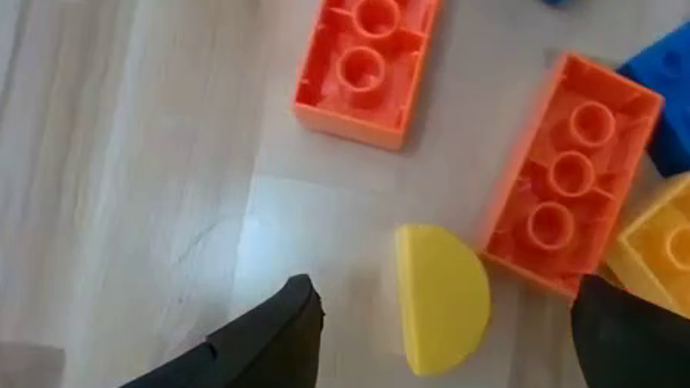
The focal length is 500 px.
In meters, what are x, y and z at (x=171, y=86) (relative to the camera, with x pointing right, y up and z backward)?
(-0.053, 0.033, -0.162)

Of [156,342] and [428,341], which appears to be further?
[156,342]

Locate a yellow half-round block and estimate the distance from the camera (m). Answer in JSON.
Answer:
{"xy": [439, 299], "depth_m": 0.121}

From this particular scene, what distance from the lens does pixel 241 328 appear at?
8.0 centimetres

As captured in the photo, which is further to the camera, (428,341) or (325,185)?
(325,185)

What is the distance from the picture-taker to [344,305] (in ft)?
0.497

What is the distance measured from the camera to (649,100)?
0.442ft

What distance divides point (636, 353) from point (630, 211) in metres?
0.077

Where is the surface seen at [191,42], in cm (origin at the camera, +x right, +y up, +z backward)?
(-4.7, 4.7, -16.4)

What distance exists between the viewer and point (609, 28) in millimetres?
162

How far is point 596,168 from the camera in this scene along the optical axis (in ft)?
0.451

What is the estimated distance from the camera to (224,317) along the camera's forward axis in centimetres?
15.2

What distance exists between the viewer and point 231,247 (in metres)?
0.155

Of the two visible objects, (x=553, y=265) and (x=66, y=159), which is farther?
(x=66, y=159)

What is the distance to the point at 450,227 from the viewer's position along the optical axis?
15.4cm

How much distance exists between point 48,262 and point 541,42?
6.61 inches

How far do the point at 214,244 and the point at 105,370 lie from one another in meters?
0.048

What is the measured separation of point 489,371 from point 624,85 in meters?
0.094
